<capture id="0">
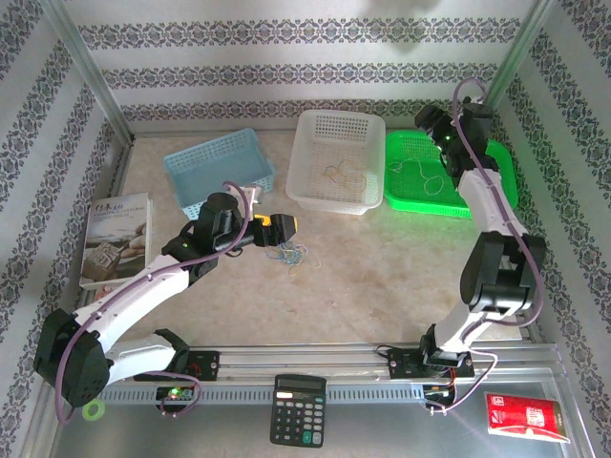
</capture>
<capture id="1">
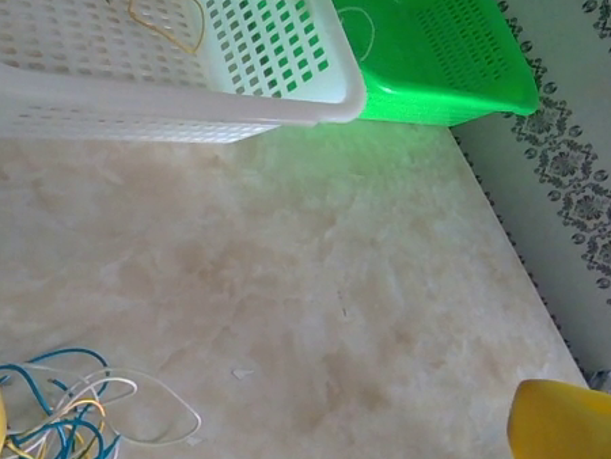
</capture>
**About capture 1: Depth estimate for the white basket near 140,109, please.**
Estimated at 23.2 centimeters.

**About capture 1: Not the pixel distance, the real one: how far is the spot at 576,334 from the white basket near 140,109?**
I'd say 66.4 centimeters.

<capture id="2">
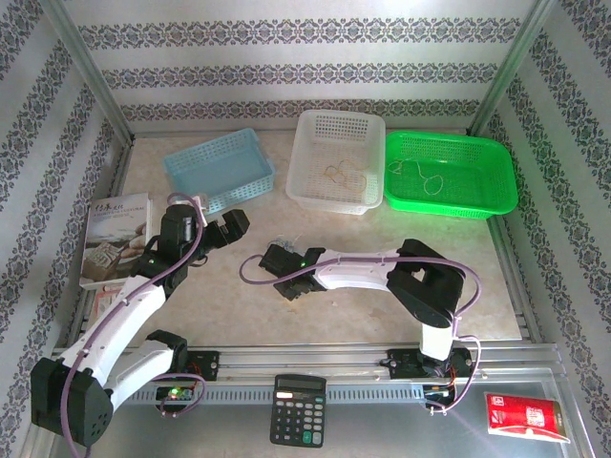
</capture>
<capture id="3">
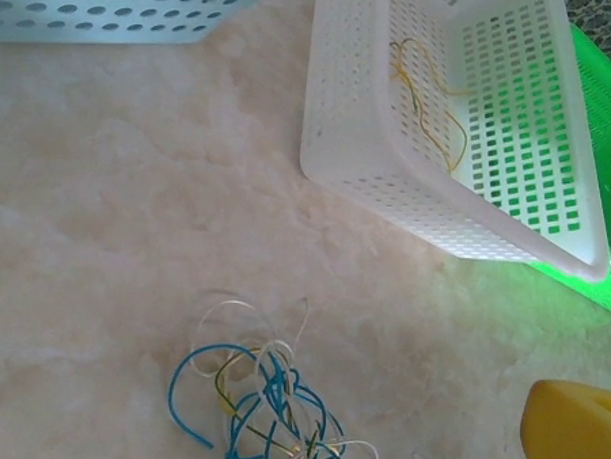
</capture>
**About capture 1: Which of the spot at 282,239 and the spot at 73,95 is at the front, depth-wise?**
The spot at 73,95 is closer.

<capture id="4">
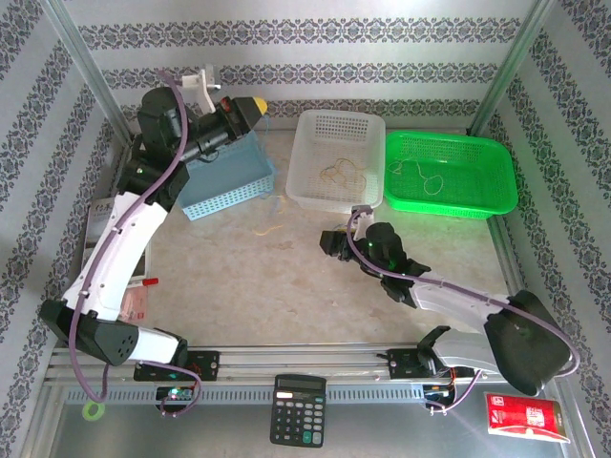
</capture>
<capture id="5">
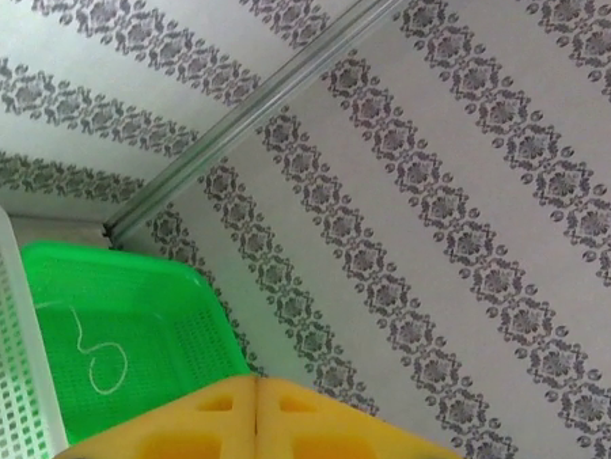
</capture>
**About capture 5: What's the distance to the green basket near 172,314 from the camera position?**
That's 86.4 centimeters.

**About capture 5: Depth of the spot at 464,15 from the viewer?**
Approximately 74.6 centimeters.

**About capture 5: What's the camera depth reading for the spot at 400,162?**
I'd estimate 77.8 centimeters.

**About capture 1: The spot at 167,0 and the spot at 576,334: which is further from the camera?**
It would be the spot at 576,334.

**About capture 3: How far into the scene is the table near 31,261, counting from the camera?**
I'd say 23.4 centimeters.

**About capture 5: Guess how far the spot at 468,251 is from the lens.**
Looks like 74.0 centimeters.

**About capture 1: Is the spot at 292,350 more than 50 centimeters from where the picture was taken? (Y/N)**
N

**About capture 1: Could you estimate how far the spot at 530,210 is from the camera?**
Around 71.6 centimeters.

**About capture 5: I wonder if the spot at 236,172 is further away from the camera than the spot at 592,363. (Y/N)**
Y

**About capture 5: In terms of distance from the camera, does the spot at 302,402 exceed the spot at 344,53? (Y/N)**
N

